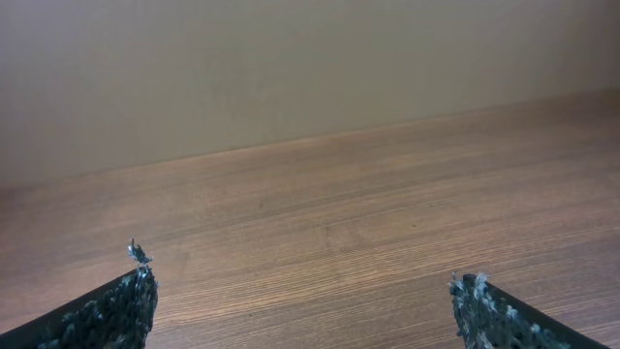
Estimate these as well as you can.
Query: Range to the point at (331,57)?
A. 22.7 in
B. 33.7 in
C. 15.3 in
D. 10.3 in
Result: A
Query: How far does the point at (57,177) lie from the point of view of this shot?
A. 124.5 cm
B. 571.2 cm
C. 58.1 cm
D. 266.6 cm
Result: C
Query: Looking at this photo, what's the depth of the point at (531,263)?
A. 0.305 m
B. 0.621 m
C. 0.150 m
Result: A
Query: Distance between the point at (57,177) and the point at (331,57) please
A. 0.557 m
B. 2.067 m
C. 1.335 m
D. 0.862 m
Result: A
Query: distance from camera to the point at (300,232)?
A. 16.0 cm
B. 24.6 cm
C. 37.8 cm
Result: C
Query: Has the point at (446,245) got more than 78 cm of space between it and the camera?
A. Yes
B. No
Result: B
